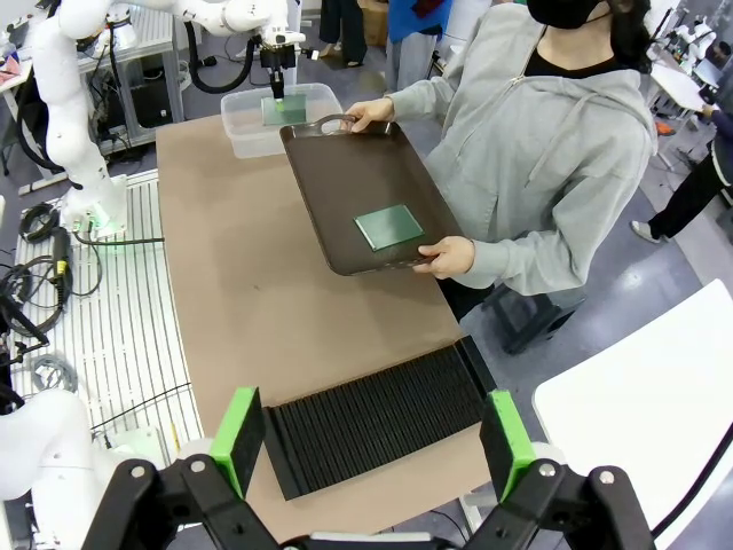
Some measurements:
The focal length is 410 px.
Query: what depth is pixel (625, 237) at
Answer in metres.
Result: 2.512 metres
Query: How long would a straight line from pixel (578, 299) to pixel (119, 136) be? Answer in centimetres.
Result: 250.5 centimetres
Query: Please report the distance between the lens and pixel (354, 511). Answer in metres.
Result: 0.686 metres
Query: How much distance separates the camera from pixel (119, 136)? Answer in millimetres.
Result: 1926 millimetres
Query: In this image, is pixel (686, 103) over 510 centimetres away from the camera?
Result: no
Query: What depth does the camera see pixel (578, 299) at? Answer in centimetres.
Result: 160.8 centimetres
